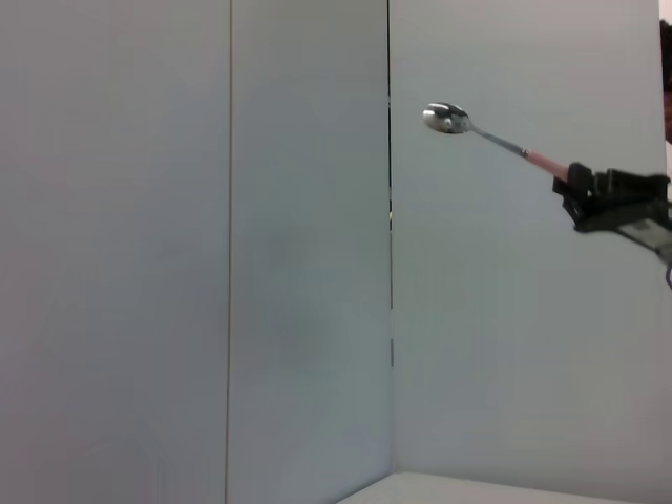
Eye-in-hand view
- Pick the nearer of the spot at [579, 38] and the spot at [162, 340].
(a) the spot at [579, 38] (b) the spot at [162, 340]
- (b)
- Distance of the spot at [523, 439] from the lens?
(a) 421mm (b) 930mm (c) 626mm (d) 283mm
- (b)
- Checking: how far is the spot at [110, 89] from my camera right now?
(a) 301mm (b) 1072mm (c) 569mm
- (c)
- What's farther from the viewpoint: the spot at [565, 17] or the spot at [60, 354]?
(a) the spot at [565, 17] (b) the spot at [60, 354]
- (a)
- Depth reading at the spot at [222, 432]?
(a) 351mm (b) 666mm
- (b)
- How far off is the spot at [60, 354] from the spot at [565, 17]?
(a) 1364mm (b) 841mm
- (b)
